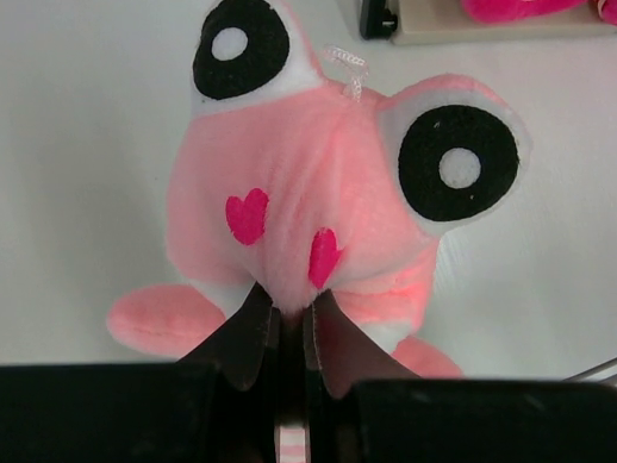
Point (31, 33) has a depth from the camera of 37 cm.
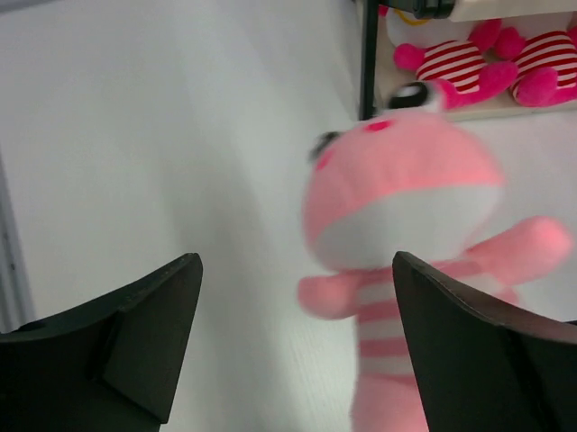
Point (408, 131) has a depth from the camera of 18 cm.
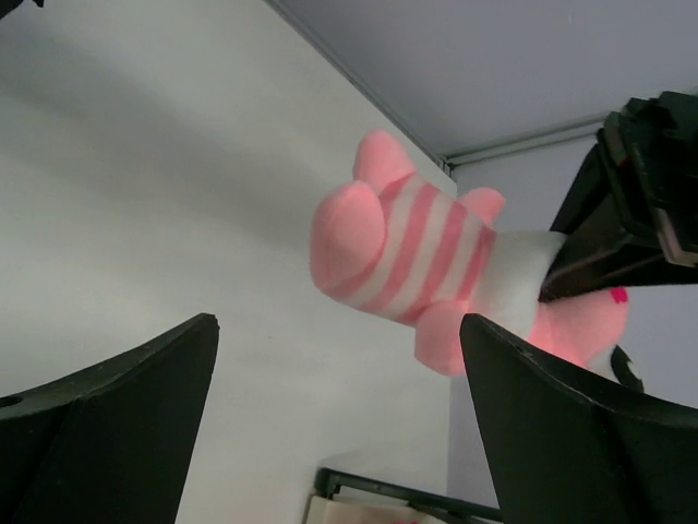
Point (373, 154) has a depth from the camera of 22 cm.
